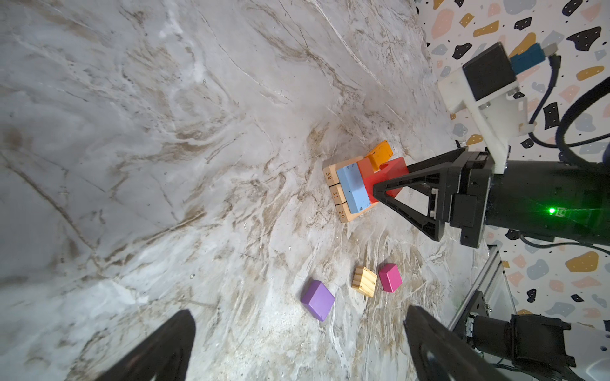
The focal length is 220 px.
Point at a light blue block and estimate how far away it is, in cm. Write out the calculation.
Position in the image: (350, 177)
Edges: (346, 166), (361, 210)
Apparent size = √((361 − 346)² + (210 − 166)²) = 46 px
Actual size ≈ 6.0 cm
Distance = focal length × actual size ÷ apparent size = 220 × 6.0 ÷ 46 = 28.7 cm
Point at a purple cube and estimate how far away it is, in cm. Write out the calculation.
Position in the image: (318, 299)
Edges: (306, 292), (331, 307)
Apparent size = √((331 − 306)² + (307 − 292)²) = 29 px
Actual size ≈ 3.4 cm
Distance = focal length × actual size ÷ apparent size = 220 × 3.4 ÷ 29 = 25.8 cm
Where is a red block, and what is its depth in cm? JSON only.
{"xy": [392, 170], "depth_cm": 25.8}
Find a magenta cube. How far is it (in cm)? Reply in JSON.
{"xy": [390, 278], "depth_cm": 32.5}
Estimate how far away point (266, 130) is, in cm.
26.2
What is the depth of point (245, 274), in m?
0.22
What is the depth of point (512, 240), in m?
0.62
